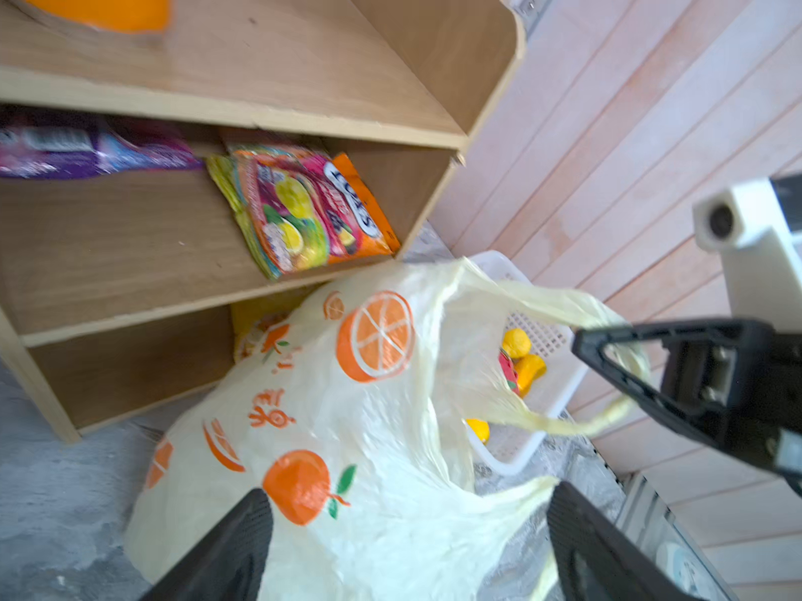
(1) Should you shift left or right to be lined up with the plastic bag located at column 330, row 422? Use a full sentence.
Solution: Compared with the jaws, the plastic bag located at column 330, row 422 is off to the left.
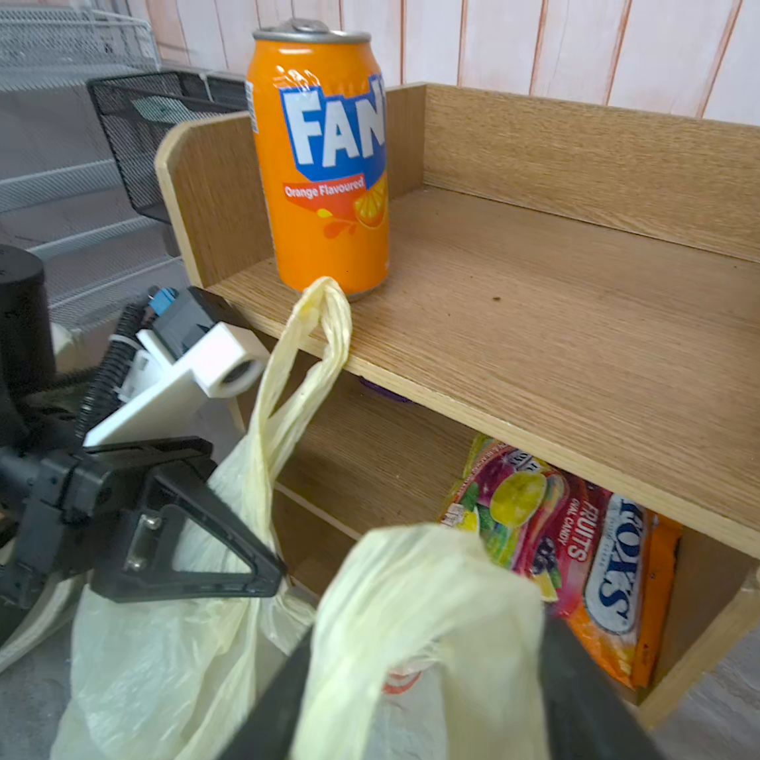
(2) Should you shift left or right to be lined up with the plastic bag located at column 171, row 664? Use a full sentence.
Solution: Compared with the jaws, the plastic bag located at column 171, row 664 is off to the left.
